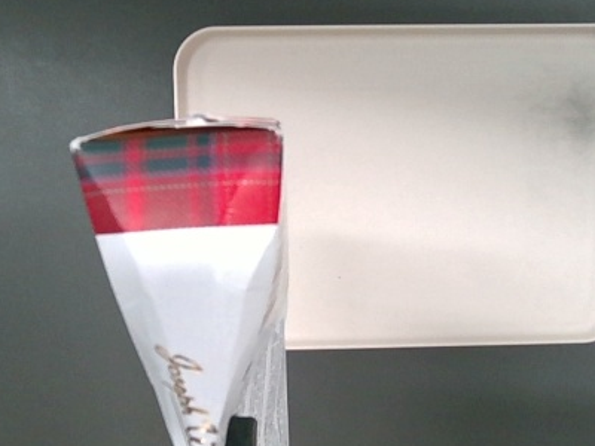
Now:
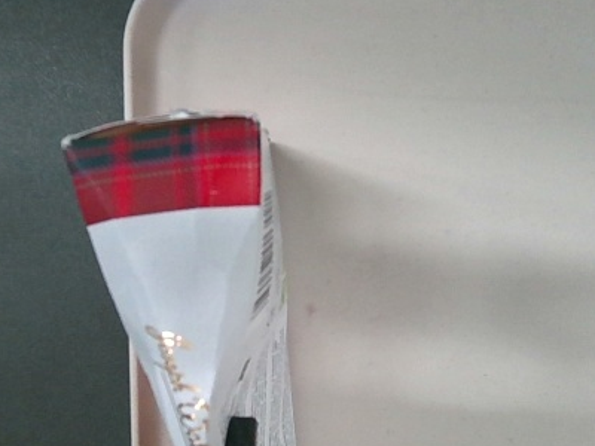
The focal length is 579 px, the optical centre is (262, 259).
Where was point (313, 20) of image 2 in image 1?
[256, 57]
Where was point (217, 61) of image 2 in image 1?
[214, 77]
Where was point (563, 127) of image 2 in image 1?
[370, 102]
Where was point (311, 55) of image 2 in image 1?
[256, 73]
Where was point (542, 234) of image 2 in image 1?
[364, 151]
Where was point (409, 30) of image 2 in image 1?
[299, 61]
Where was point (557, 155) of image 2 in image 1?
[368, 114]
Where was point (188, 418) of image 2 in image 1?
moved
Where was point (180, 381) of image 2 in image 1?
moved
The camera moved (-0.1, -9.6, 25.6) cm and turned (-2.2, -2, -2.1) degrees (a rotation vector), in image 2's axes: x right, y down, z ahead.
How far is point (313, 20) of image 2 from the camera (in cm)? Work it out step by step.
In image 1: (256, 57)
Lens distortion: small
Without the rotation = (256, 57) rotated by (2.2, 2, 2.1) degrees = (284, 32)
Disparity in x = 284 - 313 = -29 px
Pixels from centre = 284 - 262 = 22 px
Depth = (focal length * move right - pixels from centre * move ahead) / disparity = (579 * (-0.1) - 22 * 25.6) / (-29) = (-57.9 - 563.2) / (-29) = -621.1 / (-29) = 21.4 cm
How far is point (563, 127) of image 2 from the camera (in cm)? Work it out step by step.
In image 1: (370, 102)
Lens distortion: small
Without the rotation = (370, 102) rotated by (2.2, 2, 2.1) degrees = (399, 81)
Disparity in x = 399 - 563 = -164 px
Pixels from centre = 399 - 262 = 137 px
Depth = (focal length * move right - pixels from centre * move ahead) / disparity = (579 * (-0.1) - 137 * 25.6) / (-164) = (-57.9 - 3507.2) / (-164) = -3565.1 / (-164) = 21.7 cm
